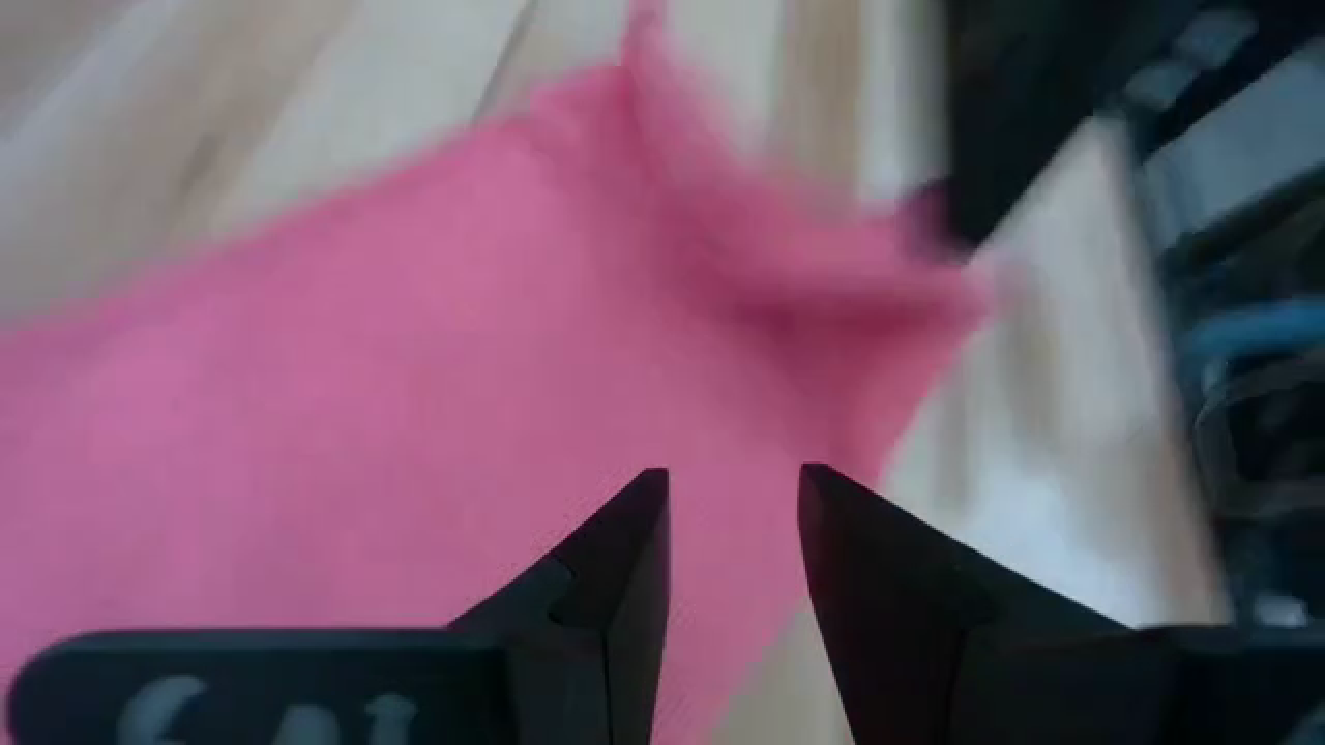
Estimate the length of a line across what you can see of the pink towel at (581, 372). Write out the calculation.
Real size ≈ 22.3 cm
Opposite edges: (42, 322), (916, 404)
Apparent size = sqrt((916 - 42)^2 + (404 - 322)^2) = 878 px
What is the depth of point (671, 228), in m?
0.210
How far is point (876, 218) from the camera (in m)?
0.247
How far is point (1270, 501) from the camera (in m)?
0.222
